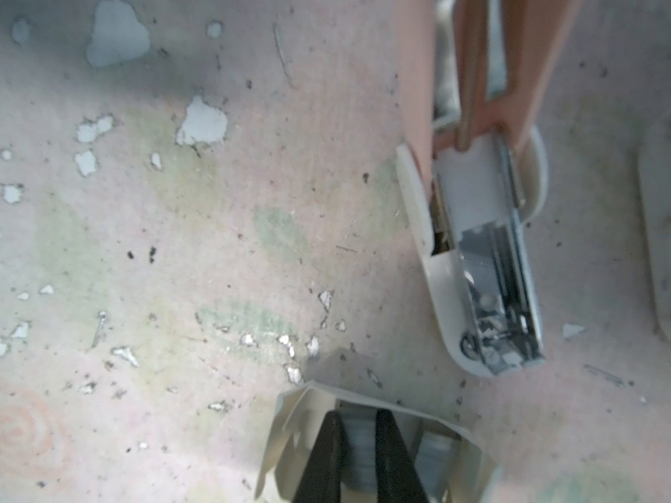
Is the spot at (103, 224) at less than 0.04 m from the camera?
No.

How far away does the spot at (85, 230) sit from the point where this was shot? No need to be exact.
0.10 m.

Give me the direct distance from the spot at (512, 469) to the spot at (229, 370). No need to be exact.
0.10 m.

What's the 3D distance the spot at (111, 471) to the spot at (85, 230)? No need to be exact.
0.09 m.

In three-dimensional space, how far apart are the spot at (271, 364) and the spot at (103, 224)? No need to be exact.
0.07 m.

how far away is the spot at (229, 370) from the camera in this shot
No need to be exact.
0.10 m.

